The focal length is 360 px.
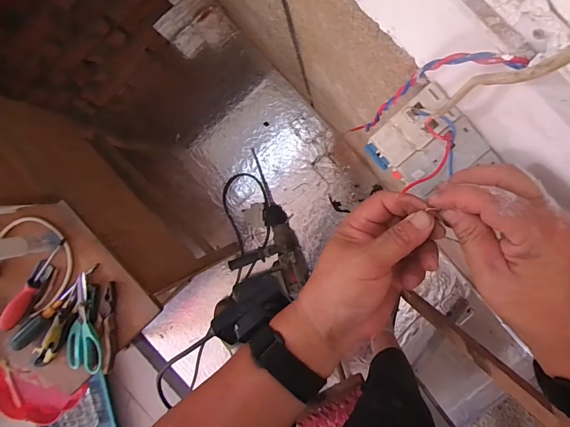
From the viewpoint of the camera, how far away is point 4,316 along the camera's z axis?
0.701m

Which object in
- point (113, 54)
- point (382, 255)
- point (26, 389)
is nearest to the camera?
point (382, 255)

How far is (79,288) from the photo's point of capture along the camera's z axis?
2.281 feet

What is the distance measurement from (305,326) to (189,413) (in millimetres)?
112

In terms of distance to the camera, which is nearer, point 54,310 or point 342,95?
point 342,95

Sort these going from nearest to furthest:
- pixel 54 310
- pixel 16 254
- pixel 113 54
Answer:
pixel 16 254 < pixel 54 310 < pixel 113 54

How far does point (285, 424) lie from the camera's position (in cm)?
29.4

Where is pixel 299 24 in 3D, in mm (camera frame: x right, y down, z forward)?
(23, -282, 531)

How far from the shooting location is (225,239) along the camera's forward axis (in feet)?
3.807

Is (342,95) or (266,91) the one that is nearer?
(342,95)

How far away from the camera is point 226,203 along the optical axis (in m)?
1.153

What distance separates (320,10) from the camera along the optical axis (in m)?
0.405

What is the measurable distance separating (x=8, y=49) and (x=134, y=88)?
40.8 centimetres

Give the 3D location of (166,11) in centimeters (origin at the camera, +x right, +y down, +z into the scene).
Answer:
(-33.6, -58.2, 105.1)

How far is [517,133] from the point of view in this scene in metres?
0.243

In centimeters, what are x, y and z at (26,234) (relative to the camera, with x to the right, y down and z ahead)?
(-49.5, 4.0, 72.4)

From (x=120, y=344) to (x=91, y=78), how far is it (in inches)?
31.67

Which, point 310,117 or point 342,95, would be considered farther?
point 310,117

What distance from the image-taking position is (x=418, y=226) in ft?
0.868

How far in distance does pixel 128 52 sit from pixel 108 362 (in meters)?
0.883

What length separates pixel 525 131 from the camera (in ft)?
0.768

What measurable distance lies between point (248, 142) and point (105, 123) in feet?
1.652

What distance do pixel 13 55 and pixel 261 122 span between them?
0.613m
